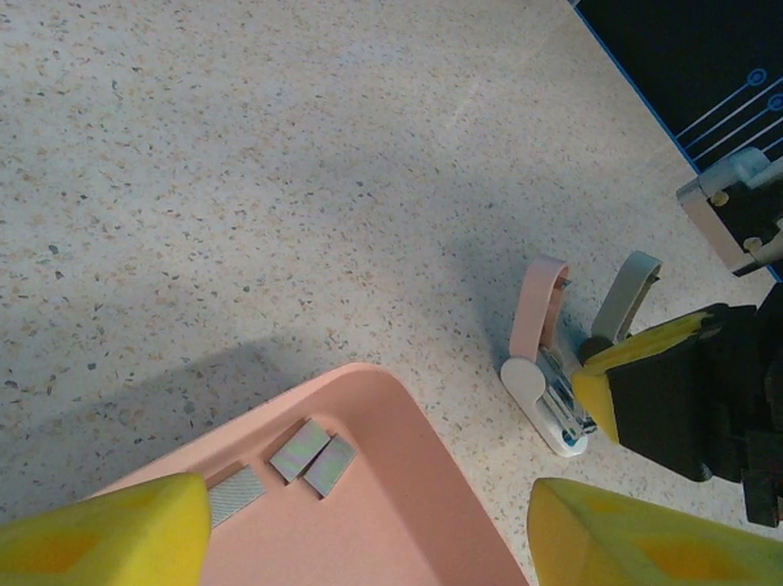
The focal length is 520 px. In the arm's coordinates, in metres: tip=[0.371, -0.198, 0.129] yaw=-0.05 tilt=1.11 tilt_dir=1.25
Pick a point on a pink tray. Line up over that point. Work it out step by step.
Pink tray: at (403, 540)
Going straight down, the gripper lands at: (209, 568)
Offset right in the picture ≈ 0.080 m
Offset up in the picture ≈ 0.016 m
Picture right, in the arm's axes = (cos(yaw), sin(yaw)) = (cos(-0.05), sin(-0.05)) = (0.999, -0.050)
Picture up, in the arm's axes = (-sin(yaw), cos(yaw)) = (0.050, 0.999)
Move = offset right × picture right + offset up × picture up = 0.080 × (0.999, -0.050) + 0.016 × (0.050, 0.999) = (0.081, 0.012) m
Target = tip + move = (0.371, -0.198) + (0.081, 0.012) = (0.452, -0.186) m
Distance to move = √(0.081² + 0.012²) = 0.082 m
Lined up before the move (within 0.02 m)? 0.082 ≥ 0.02, so no
